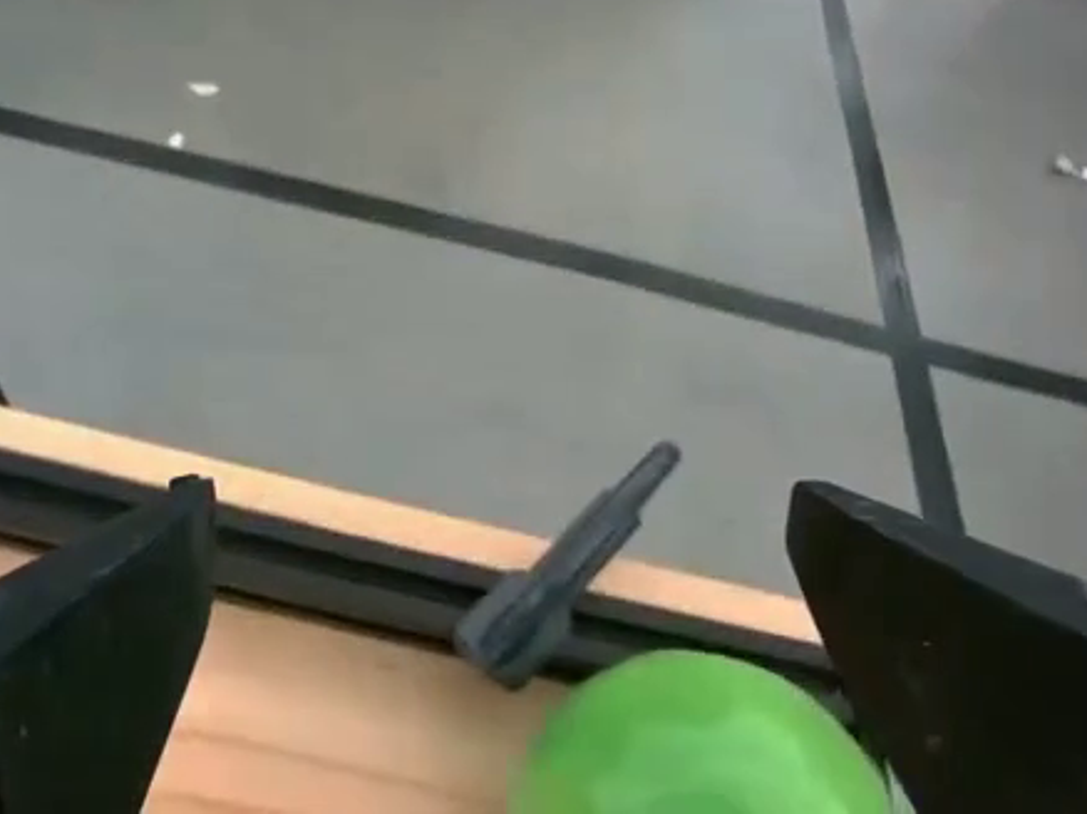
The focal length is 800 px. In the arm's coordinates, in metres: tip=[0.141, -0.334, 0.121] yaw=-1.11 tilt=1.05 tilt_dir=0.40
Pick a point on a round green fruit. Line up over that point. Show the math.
Round green fruit: at (708, 728)
Going straight down, the gripper lands at: (424, 761)
Offset right in the image ~ 0.054 m
Offset up in the image ~ -0.007 m (as if seen from straight overhead; perspective puts the point's pixel above the landing spot)
Image right, in the arm's axes = (cos(yaw), sin(yaw)) = (cos(-1.11), sin(-1.11)) = (0.445, -0.896)
Image up, in the arm's axes = (-sin(yaw), cos(yaw)) = (0.896, 0.445)
Move = offset right * image right + offset up * image up = 0.054 * (0.445, -0.896) + (-0.007) * (0.896, 0.445) = (0.018, -0.051) m
New position = tip + move = (0.141, -0.334) + (0.018, -0.051) = (0.159, -0.385) m
Length of the move = sqrt(0.018**2 + (-0.051)**2) = 0.054 m
Already lined up (within 0.02 m)? 0.054 >= 0.02, so no
